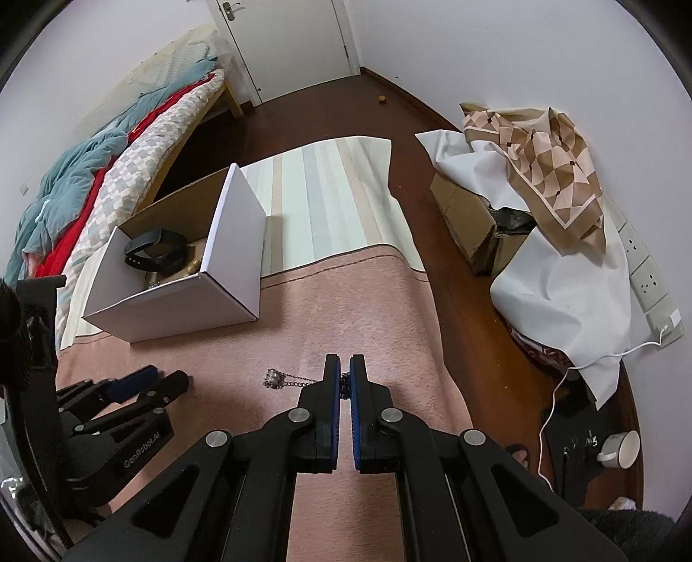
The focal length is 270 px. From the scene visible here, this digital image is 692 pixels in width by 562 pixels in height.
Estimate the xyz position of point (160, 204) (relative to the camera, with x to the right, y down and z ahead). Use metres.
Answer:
(-0.191, -0.092, 0.217)

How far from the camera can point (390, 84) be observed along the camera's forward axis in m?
1.322

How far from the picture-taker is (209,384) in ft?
0.606

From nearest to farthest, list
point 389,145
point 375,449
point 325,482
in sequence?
point 375,449 < point 325,482 < point 389,145

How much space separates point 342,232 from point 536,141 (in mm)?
541

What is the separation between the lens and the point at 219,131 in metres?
1.640

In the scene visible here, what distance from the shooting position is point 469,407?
516 mm

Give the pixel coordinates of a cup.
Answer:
(621, 450)

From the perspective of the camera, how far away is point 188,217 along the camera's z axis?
24.1 cm

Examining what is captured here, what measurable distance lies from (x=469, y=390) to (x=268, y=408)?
519mm

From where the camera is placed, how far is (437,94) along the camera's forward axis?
0.900 metres

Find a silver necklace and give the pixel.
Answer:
(285, 381)

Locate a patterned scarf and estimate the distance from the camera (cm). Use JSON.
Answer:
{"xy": [545, 172], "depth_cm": 41.8}

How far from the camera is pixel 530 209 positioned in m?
0.458

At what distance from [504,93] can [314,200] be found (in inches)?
29.62

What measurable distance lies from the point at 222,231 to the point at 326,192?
5.14 inches

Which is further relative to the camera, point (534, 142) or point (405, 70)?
point (405, 70)

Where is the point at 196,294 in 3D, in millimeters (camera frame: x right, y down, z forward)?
(-100, 1, 160)

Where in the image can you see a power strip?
[649,276]

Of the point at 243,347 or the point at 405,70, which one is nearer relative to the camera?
the point at 243,347

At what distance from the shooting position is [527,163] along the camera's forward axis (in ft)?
1.579
